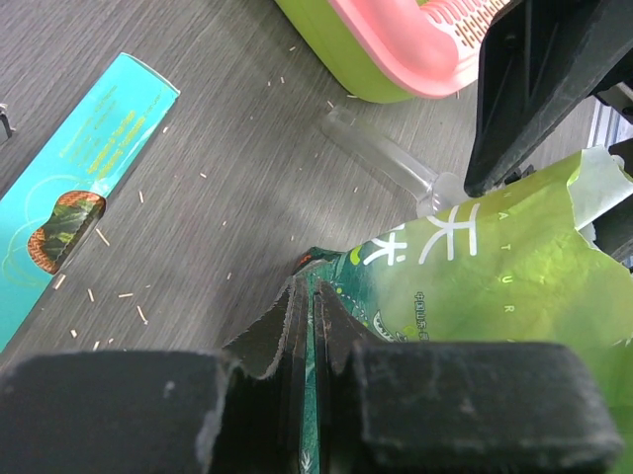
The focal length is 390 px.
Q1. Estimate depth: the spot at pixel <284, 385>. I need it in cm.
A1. About 6.6 cm from the camera.

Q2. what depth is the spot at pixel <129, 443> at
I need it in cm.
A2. Roughly 2.9 cm from the viewpoint.

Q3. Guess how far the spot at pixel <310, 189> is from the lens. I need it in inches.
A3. Roughly 13.2 in.

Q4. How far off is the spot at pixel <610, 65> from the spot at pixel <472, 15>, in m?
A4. They're about 0.247 m apart.

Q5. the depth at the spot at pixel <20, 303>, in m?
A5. Roughly 0.192 m from the viewpoint.

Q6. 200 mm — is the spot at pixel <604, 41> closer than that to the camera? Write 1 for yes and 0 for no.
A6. 1

